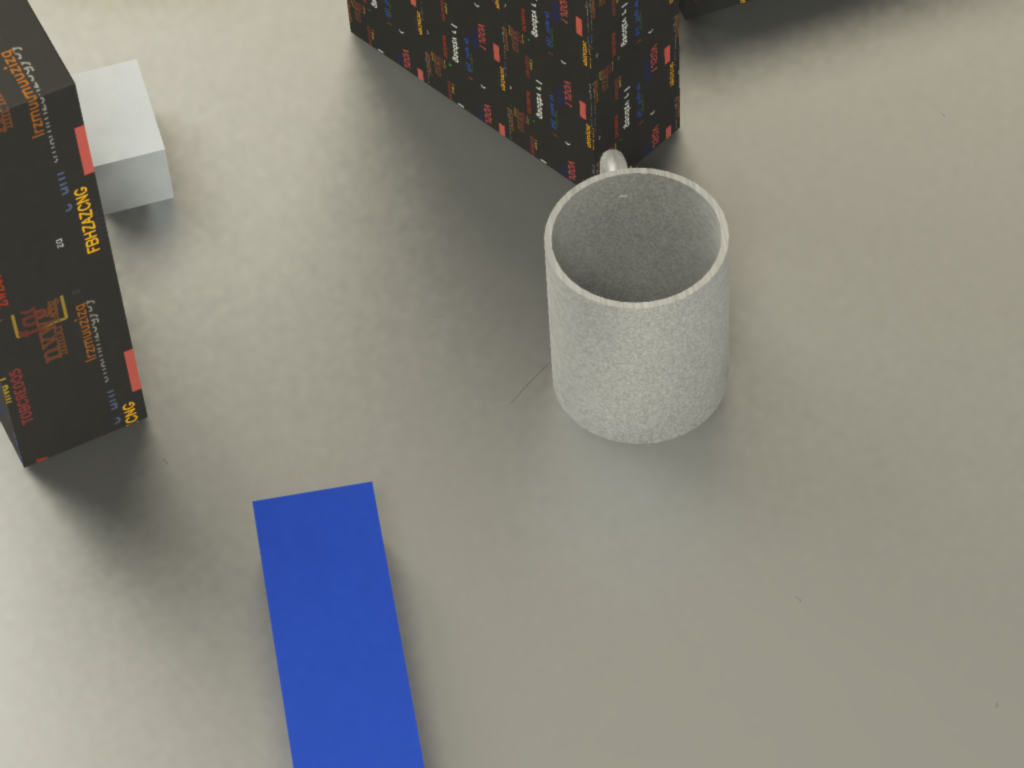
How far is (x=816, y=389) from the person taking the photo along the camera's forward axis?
146.5 centimetres

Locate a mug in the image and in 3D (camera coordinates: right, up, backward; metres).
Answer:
(642, 345), at (0.054, 0.016, -1.398)

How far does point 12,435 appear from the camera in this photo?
1.451 meters

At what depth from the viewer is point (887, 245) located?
1.514m

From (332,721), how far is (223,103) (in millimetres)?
377

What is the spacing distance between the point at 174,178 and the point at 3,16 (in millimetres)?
240

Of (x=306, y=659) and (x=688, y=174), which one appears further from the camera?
(x=688, y=174)

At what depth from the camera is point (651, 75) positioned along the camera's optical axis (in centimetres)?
151.5

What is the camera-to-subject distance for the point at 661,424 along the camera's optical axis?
4.732 ft

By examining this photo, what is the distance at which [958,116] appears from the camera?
61.40 inches

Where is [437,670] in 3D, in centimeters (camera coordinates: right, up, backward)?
(-3.1, -11.8, -138.5)

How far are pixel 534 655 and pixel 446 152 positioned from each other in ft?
0.926

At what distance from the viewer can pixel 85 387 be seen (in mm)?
1438

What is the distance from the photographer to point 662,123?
154.7 centimetres

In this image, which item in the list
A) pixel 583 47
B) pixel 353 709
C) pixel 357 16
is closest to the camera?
pixel 353 709

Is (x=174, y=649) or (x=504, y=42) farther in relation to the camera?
(x=504, y=42)

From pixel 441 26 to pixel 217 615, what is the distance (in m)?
0.307

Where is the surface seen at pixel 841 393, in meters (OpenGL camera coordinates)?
(0.143, -0.004, -1.463)
